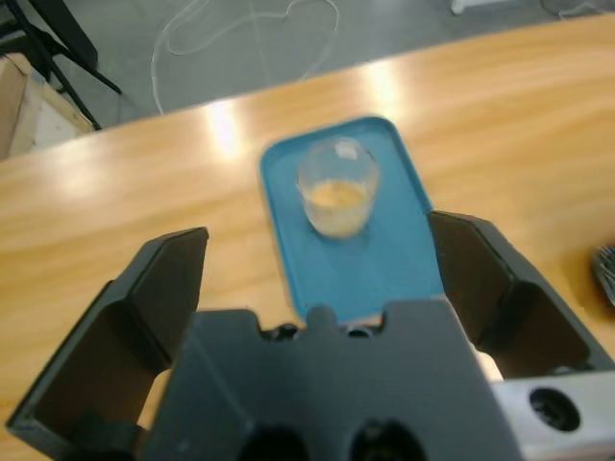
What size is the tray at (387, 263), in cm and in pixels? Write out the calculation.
Real size: about 17.1 cm
Opposite edges: (276, 239), (428, 201)
Size in the image = sqrt((428 - 276)^2 + (239 - 201)^2) = 157 px
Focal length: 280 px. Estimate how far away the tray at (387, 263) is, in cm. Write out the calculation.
Depth = focal length * real size / size in the image = 280 * 17.1 / 157 = 30.5 cm
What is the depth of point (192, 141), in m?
0.374
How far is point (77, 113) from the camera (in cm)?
88.7
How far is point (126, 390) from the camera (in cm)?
7.3
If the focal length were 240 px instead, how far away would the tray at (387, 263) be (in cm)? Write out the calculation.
Depth = focal length * real size / size in the image = 240 * 17.1 / 157 = 26.1 cm
